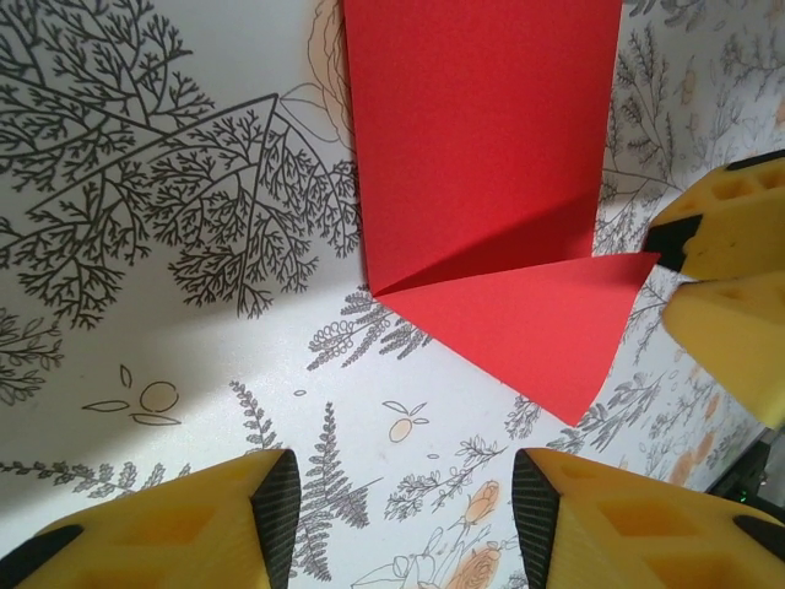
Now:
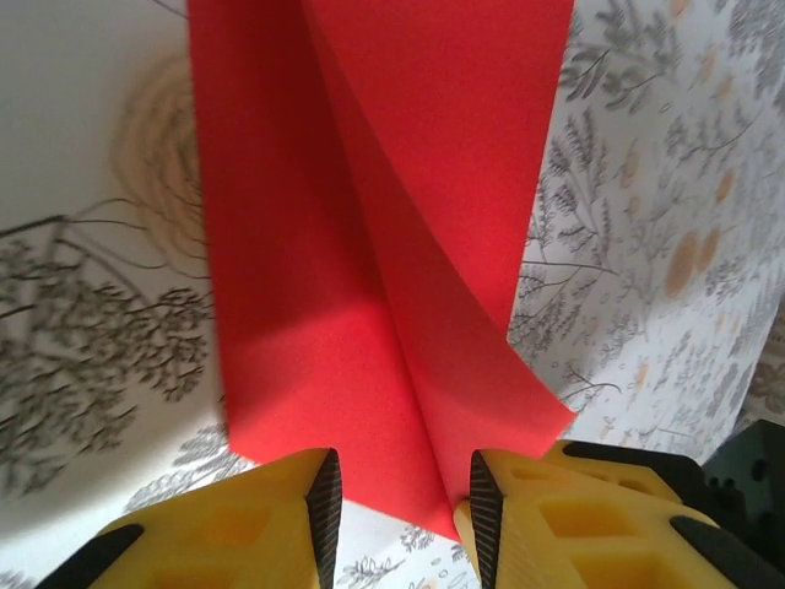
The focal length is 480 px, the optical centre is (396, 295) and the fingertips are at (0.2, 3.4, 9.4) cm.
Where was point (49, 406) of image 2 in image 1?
[265, 247]
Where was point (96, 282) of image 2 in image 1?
[295, 149]
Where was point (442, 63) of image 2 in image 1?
out of view
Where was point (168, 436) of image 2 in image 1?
[338, 287]
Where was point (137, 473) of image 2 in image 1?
[319, 314]
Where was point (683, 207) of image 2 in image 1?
[742, 129]
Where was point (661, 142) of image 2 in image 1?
[717, 61]
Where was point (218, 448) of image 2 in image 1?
[371, 305]
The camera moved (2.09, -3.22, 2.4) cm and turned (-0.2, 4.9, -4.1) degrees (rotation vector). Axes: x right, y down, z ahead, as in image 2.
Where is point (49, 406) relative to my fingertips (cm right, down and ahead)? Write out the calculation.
In image 1: (265, 247)
Lens distortion: small
Corrected for the turn = (265, 247) rotated by (0.2, -4.9, 4.1) degrees = (224, 233)
Shift in x = 224 - 49 = 175 px
Pixels from centre = 224 - 396 = -172 px
Depth = (focal length · move right - pixels from centre · move ahead) / shift = (480 · 2.09 - (-172) · 2.4) / 175 = (1003.2 - (-412.8)) / 175 = 1416 / 175 = 8.1 cm
Right of the camera = (x - centre x) · depth / focal length = (49 - 396) · 8.1 / 480 = -5.9 cm
Down from the camera = (y - centre y) · depth / focal length = (406 - 295) · 8.1 / 480 = 1.9 cm
From the fingertips = (right, down, depth) - fingertips = (-5.9, 1.9, 8.1) - (0.2, 3.4, 9.4) = (-6.1, -1.5, -1.3) cm
If I closed now, would that point be between the fingertips? no
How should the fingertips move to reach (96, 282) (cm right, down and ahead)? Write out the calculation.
In image 1: (295, 149)
Lens distortion: small
Corrected for the turn = (295, 149) rotated by (0.2, -4.9, 4.1) degrees = (262, 136)
Shift in x = 262 - 96 = 166 px
Pixels from centre = 262 - 396 = -134 px
Depth = (focal length · move right - pixels from centre · move ahead) / shift = (480 · 2.09 - (-134) · 2.4) / 166 = (1003.2 - (-321.6)) / 166 = 1324.8 / 166 = 8.0 cm
Right of the camera = (x - centre x) · depth / focal length = (96 - 396) · 8.0 / 480 = -5.0 cm
Down from the camera = (y - centre y) · depth / focal length = (282 - 295) · 8.0 / 480 = -0.2 cm
From the fingertips = (right, down, depth) - fingertips = (-5.0, -0.2, 8.0) - (0.2, 3.4, 9.4) = (-5.2, -3.6, -1.4) cm
If I closed now, would that point be between the fingertips? no
